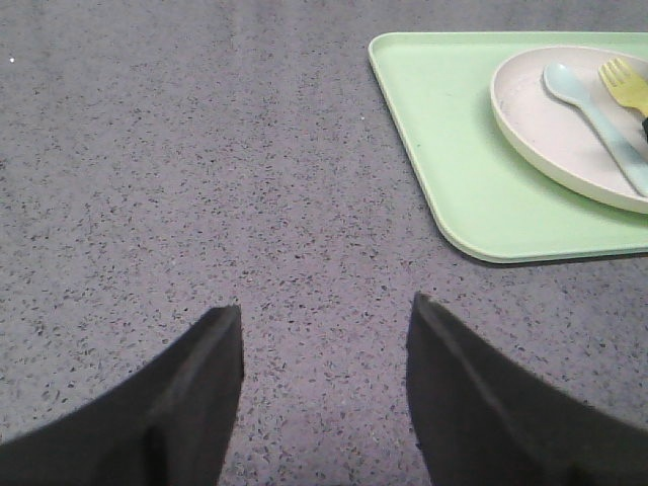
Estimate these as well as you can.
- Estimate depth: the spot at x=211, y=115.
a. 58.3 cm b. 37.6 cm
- b
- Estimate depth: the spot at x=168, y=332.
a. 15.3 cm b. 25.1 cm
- b
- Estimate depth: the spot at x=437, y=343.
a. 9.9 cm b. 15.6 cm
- a
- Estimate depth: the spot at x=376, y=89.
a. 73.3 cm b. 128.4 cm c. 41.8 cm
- c
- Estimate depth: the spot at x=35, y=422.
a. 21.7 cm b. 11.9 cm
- a
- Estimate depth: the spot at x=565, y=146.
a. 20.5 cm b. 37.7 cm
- b
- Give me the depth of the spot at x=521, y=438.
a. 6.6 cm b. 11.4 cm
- a
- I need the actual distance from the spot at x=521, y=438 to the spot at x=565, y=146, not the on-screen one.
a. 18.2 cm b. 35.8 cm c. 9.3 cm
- b
